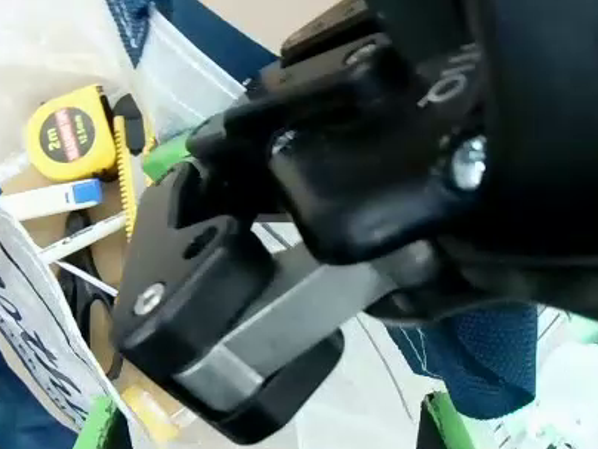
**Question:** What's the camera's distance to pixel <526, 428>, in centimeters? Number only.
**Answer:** 70

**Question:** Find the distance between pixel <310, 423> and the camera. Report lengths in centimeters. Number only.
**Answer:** 42

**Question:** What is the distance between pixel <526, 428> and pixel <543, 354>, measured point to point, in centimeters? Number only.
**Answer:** 11

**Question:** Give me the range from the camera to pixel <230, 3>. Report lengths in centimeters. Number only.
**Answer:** 41

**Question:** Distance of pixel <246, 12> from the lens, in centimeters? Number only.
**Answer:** 41

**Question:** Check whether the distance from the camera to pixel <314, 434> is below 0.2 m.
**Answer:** nope

